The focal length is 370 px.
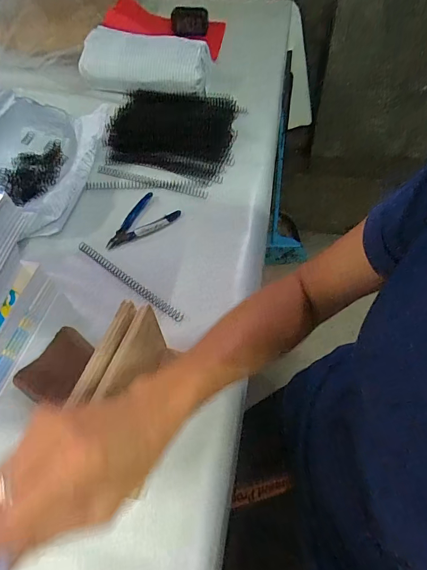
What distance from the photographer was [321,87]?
1.316 metres

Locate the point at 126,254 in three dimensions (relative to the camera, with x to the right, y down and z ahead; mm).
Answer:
(-128, -45, 550)

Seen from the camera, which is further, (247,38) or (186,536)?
(247,38)

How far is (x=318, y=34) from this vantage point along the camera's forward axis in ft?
3.911

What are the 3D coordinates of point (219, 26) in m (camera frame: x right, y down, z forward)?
(0.017, -0.722, 1.045)

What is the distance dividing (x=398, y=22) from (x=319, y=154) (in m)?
0.476

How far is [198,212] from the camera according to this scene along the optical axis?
600mm

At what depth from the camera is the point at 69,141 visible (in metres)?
0.699

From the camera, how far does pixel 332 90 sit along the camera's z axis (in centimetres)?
132.7

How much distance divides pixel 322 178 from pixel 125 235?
1.235 metres

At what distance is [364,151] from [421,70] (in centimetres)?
36.5

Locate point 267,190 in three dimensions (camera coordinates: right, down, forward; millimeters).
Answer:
(93, -164, 645)

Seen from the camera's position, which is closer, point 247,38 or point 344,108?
point 247,38

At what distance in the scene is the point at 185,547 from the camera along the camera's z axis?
1.163ft

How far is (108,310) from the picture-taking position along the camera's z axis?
1.680 feet

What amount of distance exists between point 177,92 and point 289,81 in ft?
1.937

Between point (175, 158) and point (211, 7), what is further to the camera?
point (211, 7)

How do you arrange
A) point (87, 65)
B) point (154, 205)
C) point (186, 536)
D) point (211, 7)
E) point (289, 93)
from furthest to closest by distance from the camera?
point (289, 93) → point (211, 7) → point (87, 65) → point (154, 205) → point (186, 536)

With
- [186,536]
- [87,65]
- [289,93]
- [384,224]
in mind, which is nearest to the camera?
[384,224]

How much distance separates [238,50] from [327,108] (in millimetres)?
574

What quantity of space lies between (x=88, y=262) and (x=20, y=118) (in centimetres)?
33.1

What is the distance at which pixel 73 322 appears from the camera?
50.6cm

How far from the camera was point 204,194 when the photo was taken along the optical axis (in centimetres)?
62.2
